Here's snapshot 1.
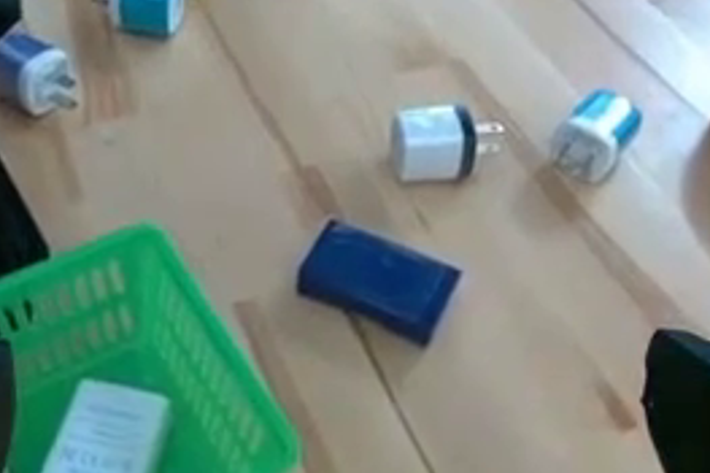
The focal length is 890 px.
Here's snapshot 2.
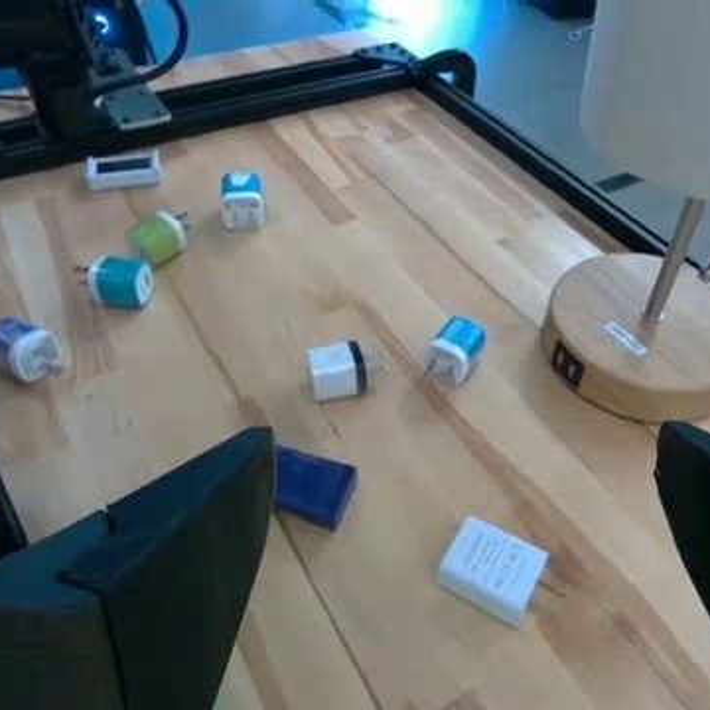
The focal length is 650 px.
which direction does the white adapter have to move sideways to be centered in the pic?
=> left
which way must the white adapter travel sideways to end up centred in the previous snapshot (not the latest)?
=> right
